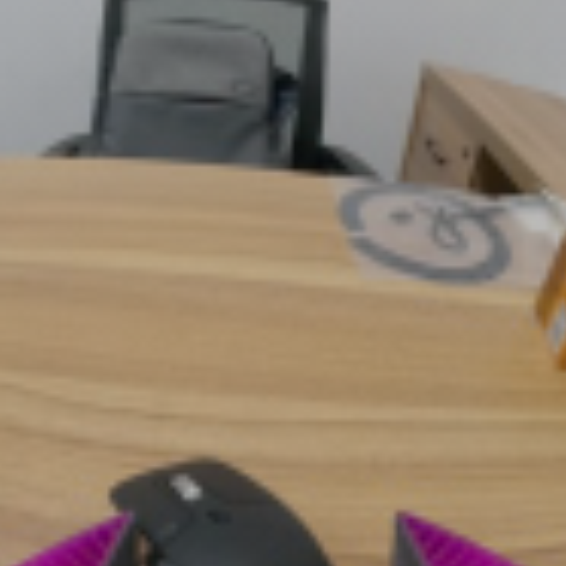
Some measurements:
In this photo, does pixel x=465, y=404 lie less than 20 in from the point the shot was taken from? yes
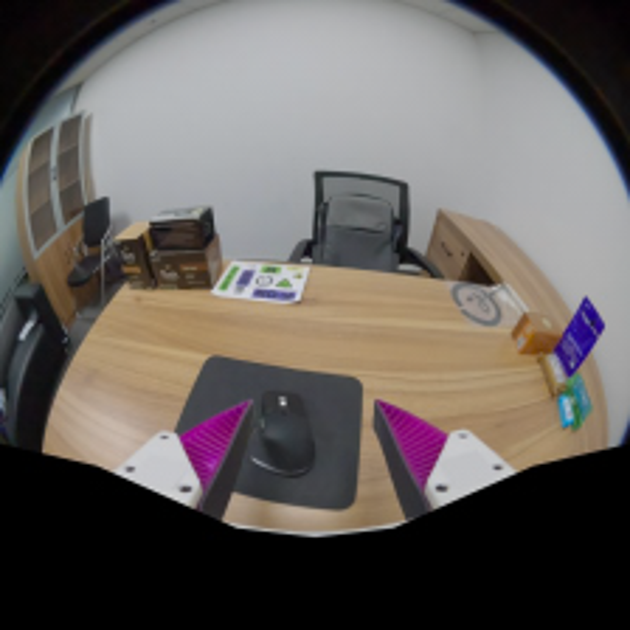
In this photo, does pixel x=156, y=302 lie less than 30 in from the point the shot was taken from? yes
